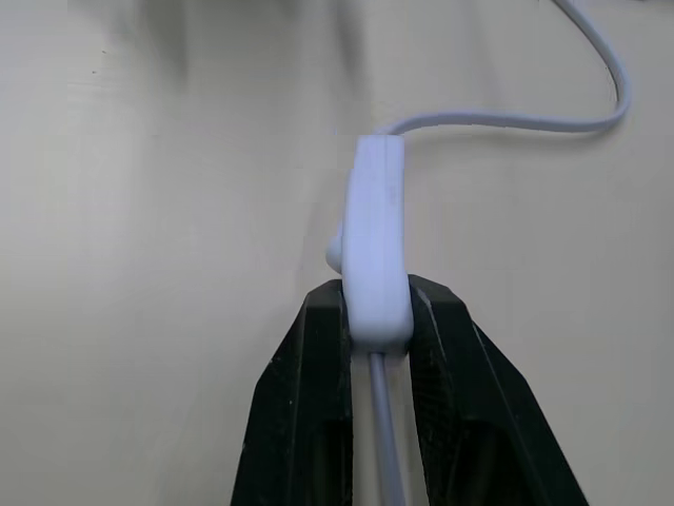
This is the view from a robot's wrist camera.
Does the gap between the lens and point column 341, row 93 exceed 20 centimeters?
No
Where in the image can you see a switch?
column 378, row 248
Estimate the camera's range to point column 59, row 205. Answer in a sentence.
Point column 59, row 205 has a depth from the camera of 12.2 centimeters.
